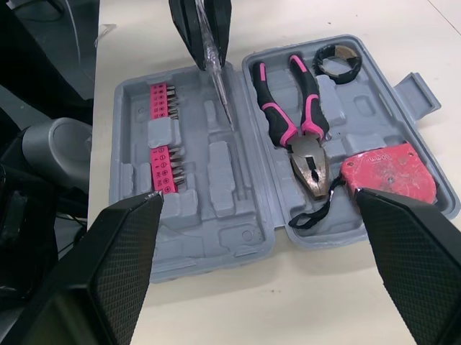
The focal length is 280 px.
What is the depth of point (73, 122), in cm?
37.5
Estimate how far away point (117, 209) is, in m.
0.073
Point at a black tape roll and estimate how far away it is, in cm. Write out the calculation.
Location: (341, 52)
Endpoints: (316, 53), (357, 72)
Apparent size = sqrt((357 - 316)^2 + (72 - 53)^2) = 45 px
Real size ≈ 4.3 cm
Distance from the camera = focal length * real size / apparent size = 280 * 4.3 / 45 = 26.8 cm
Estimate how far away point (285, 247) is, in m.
0.204
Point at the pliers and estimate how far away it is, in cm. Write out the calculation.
Location: (307, 157)
Endpoints: (269, 135), (325, 119)
Apparent size = sqrt((325 - 269)^2 + (135 - 119)^2) = 58 px
Real size ≈ 4.9 cm
Distance from the camera = focal length * real size / apparent size = 280 * 4.9 / 58 = 23.7 cm
